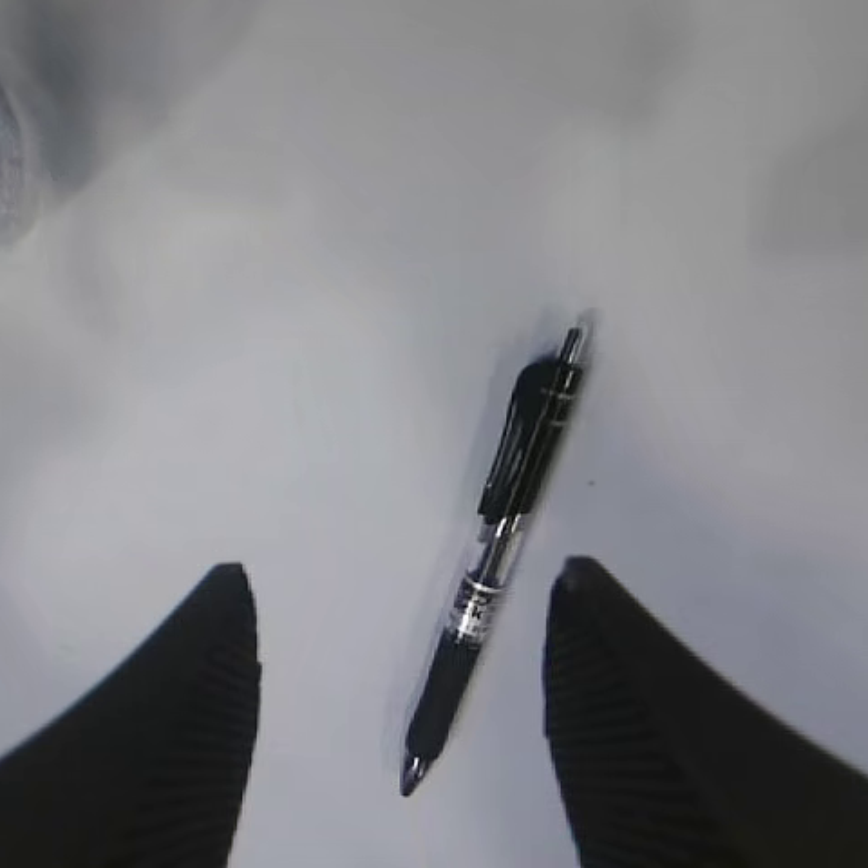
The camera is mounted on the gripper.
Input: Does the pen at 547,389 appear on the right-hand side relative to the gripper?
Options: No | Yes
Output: Yes
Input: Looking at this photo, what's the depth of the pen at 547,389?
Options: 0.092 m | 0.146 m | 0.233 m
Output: 0.233 m
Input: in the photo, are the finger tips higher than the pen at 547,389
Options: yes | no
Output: no
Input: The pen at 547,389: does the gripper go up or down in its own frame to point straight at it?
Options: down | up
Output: down
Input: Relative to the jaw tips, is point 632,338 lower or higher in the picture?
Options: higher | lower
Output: higher
